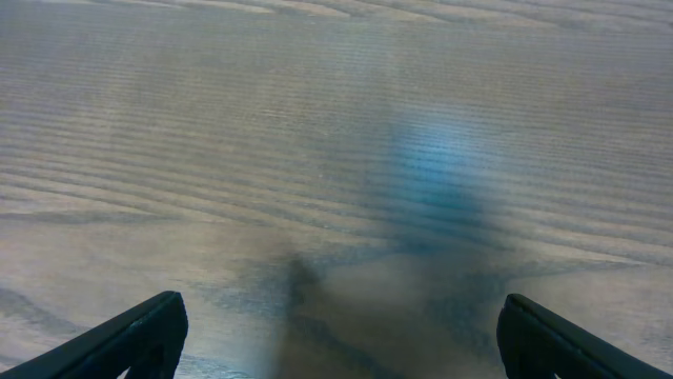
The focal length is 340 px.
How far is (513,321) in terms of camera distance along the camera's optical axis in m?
0.088

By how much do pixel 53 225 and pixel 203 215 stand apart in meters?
0.088

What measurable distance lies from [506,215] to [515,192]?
0.017 metres

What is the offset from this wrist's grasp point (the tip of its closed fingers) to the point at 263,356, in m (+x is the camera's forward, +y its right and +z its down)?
(0.066, -0.035, 0.045)

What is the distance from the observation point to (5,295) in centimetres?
17.8

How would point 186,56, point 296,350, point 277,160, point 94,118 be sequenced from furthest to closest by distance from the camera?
point 186,56 > point 94,118 > point 277,160 > point 296,350

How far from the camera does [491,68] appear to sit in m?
0.239

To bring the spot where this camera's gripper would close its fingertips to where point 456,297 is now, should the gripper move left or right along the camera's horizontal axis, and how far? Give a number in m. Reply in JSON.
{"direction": "right", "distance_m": 0.060}

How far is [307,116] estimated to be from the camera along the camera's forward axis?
0.225 m

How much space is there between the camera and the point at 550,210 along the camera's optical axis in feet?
0.622

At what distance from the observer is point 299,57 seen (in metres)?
0.250

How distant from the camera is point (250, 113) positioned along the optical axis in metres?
0.227

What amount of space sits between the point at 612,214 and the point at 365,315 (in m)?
0.148

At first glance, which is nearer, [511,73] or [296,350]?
[296,350]

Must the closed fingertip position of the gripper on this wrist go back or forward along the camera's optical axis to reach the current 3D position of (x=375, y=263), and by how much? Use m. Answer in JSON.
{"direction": "forward", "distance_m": 0.084}

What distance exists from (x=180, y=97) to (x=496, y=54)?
0.227 meters

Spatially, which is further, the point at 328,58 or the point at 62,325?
the point at 328,58

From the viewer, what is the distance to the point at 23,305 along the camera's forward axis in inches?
6.91

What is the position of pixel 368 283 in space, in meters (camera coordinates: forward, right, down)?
(0.175, 0.015, 0.048)

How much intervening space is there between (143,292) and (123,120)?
121 millimetres

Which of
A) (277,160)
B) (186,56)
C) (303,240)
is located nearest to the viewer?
(303,240)

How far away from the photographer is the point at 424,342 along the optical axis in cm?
16.1

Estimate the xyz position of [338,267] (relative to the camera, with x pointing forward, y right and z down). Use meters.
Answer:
(0.179, -0.001, 0.041)

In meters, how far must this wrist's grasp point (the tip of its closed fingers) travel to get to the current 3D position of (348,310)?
0.078

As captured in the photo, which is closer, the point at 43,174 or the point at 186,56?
the point at 43,174

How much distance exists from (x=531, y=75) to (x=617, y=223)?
11.2cm

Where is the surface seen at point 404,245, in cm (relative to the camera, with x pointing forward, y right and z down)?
(18.3, 3.5, 3.0)
